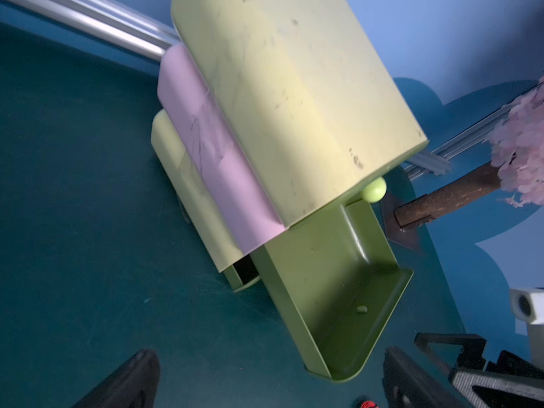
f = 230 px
Q: Compare the point at (194, 69) with the point at (442, 298): which one is closer to the camera? Answer in a sentence.
A: Checking the point at (194, 69) against the point at (442, 298), the one with less depth is the point at (194, 69).
Q: Where along the depth axis is the point at (80, 328), counting from the camera? Answer in a sentence.
A: The estimated depth of the point at (80, 328) from the camera is 21.3 cm.
Q: Quick one: depth of the point at (237, 154)? Answer in a sentence.
A: The distance from the camera to the point at (237, 154) is 19.7 cm.
Q: Is the point at (301, 235) more in the foreground than the point at (164, 62)? Return a boolean.
A: false
Q: What distance is the point at (372, 57) from the camera at? Answer in a sentence.
A: Relative to the camera, the point at (372, 57) sits at a depth of 23.1 cm.
Q: how far away is the point at (80, 328) from the point at (372, 57)
Answer in a sentence.
A: Between the point at (372, 57) and the point at (80, 328), the distance is 37.5 cm.
Q: How far does the point at (164, 62) sit from the point at (442, 298)? Answer in a sentence.
A: Going straight from the point at (442, 298) to the point at (164, 62) covers 71.5 cm.
